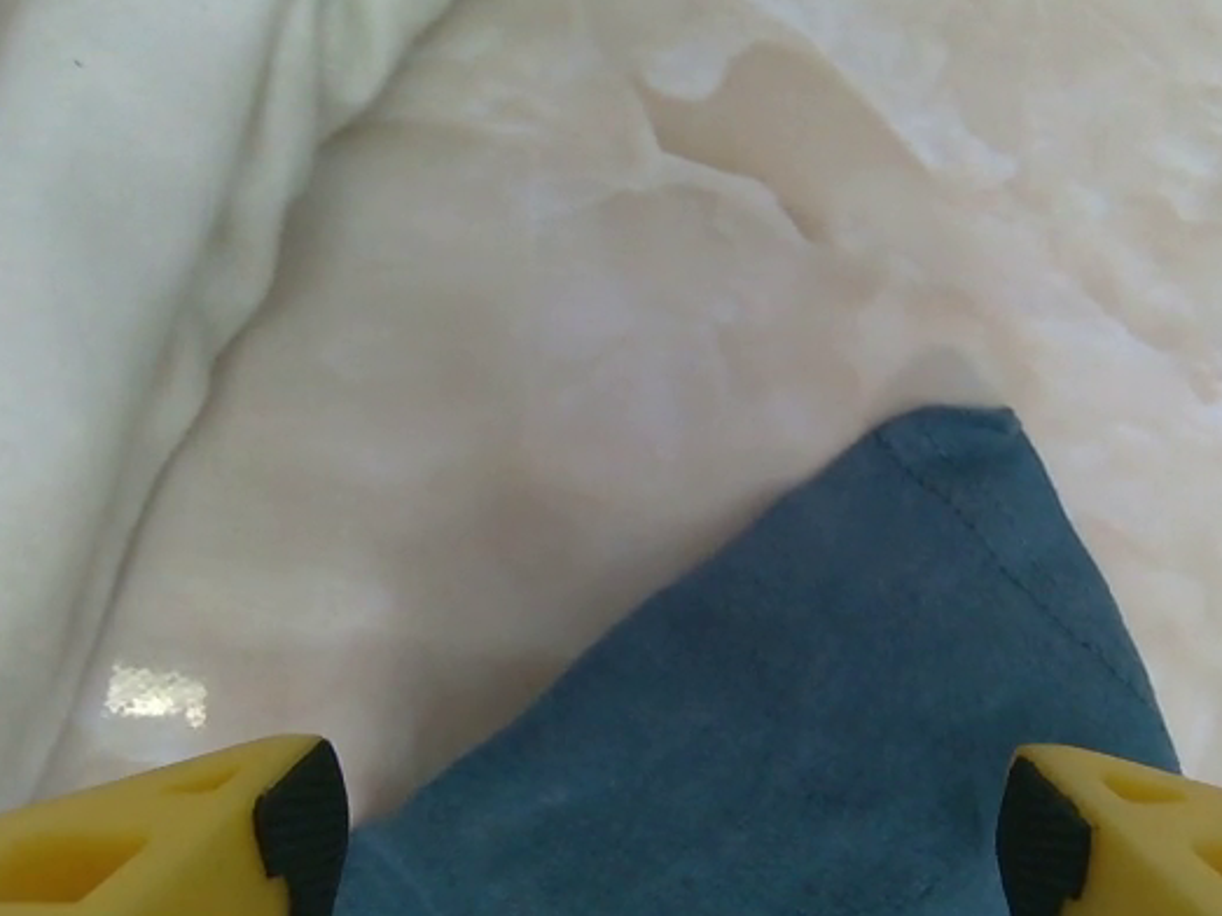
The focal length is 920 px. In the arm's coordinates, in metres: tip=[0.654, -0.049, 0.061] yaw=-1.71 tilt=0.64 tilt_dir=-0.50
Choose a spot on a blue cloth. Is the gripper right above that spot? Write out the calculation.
Blue cloth: at (739, 812)
Spot straight below the gripper: (609, 735)
Offset right in the picture: about 0.018 m
Offset up in the picture: about -0.012 m
Picture right, in the arm's axes = (cos(yaw), sin(yaw)) = (cos(-1.71), sin(-1.71)) = (-0.139, -0.990)
Picture up, in the arm's axes = (-sin(yaw), cos(yaw)) = (0.990, -0.139)
Move = offset right * picture right + offset up * picture up = 0.018 * (-0.139, -0.990) + (-0.012) * (0.990, -0.139) = (-0.014, -0.016) m
Goal = tip + move = (0.654, -0.049) + (-0.014, -0.016) = (0.640, -0.065) m
Distance to move = sqrt((-0.014)^2 + (-0.016)^2) = 0.021 m
Lined up (within 0.02 m)? 0.021 >= 0.02, so no
